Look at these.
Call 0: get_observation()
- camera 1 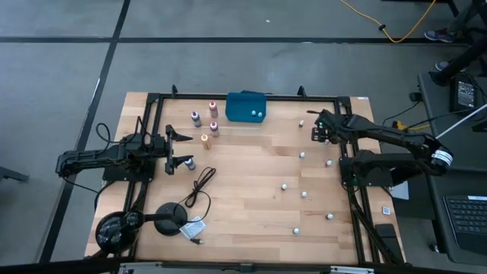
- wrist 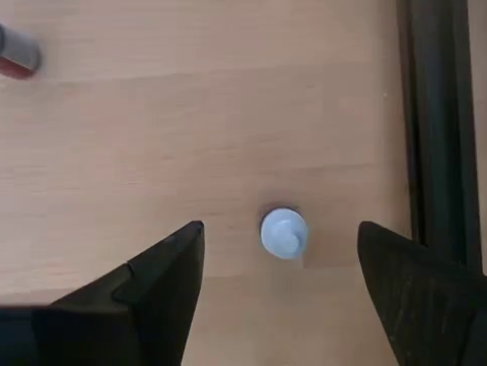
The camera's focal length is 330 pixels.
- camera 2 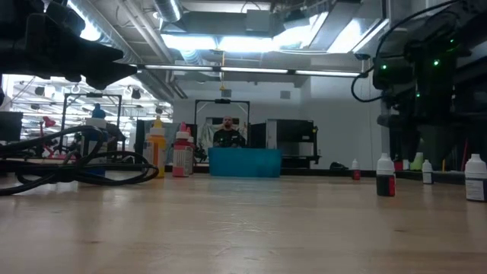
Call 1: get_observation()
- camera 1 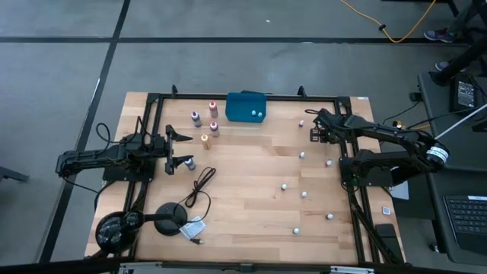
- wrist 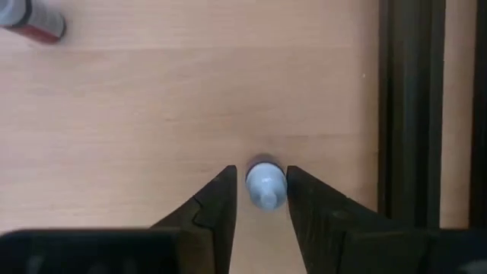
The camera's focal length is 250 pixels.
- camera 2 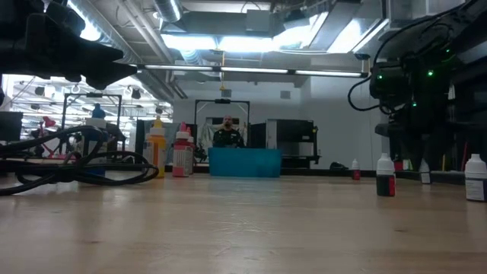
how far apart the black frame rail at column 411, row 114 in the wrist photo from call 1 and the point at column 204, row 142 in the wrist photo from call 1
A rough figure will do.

105 millimeters

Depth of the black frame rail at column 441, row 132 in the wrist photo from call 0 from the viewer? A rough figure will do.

134 millimeters

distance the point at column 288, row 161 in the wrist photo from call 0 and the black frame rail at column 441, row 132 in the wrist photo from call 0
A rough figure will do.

65 millimeters

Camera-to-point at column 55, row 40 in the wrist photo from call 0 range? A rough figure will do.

150 millimeters

